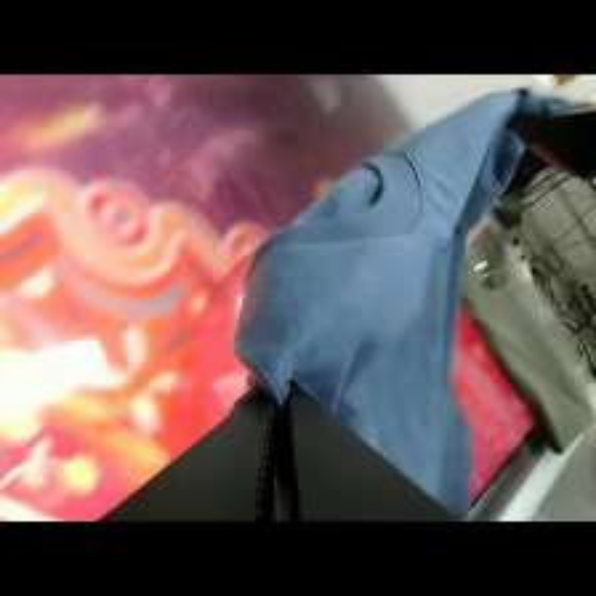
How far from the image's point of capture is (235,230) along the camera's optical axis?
741mm

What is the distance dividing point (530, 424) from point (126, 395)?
0.68 metres

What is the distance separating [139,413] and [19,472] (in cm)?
11.5

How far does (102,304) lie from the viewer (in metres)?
0.58

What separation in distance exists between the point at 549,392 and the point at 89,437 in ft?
2.45

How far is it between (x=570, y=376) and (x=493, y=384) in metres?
0.20

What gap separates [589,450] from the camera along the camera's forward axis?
1.07 metres

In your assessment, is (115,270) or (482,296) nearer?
(115,270)

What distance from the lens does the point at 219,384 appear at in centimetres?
62.4

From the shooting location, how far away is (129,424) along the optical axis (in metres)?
0.55

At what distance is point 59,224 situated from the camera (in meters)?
0.59

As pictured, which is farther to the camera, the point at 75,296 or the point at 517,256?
the point at 517,256

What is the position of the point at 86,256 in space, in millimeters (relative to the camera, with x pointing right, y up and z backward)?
(-178, 48, -594)

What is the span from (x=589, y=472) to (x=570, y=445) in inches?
4.20

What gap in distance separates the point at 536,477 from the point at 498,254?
380mm

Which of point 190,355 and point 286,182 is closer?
point 190,355

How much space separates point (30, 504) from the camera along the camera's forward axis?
466 mm

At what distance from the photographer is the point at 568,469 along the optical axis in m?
0.99

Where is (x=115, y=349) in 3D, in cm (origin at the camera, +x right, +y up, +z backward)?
(-14.4, -3.7, -56.8)

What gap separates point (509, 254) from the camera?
44.22 inches

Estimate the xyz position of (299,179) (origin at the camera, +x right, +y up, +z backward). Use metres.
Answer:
(0.029, 0.176, -0.872)
